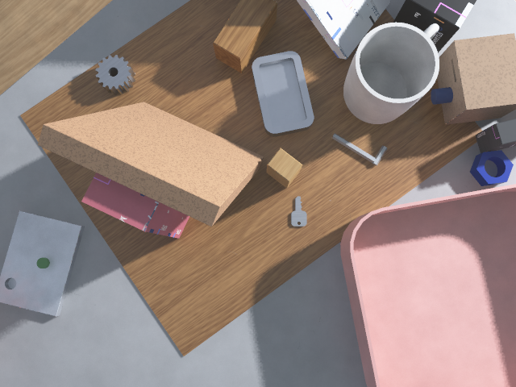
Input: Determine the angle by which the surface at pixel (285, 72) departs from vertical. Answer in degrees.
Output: Approx. 90°
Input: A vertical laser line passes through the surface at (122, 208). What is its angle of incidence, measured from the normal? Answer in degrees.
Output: Approx. 0°
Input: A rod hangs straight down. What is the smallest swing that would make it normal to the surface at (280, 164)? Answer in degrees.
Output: Approx. 0°
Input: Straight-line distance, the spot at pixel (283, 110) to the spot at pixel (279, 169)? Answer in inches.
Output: Approx. 3.7 inches
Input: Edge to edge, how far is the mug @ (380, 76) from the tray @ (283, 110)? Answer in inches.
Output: Approx. 1.7 inches
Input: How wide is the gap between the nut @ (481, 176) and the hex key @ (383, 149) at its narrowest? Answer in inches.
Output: Approx. 4.1 inches
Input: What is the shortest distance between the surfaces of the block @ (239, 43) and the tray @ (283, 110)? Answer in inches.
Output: Approx. 0.3 inches
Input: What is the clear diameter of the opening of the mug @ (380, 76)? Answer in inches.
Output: Approx. 3.1 inches
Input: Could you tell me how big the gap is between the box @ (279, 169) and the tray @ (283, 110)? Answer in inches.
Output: Approx. 1.0 inches
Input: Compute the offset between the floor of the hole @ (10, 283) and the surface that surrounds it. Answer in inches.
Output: Approx. 0.3 inches
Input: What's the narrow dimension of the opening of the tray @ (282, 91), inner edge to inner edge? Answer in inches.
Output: Approx. 1.7 inches
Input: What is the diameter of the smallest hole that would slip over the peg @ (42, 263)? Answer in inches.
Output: Approx. 0.5 inches
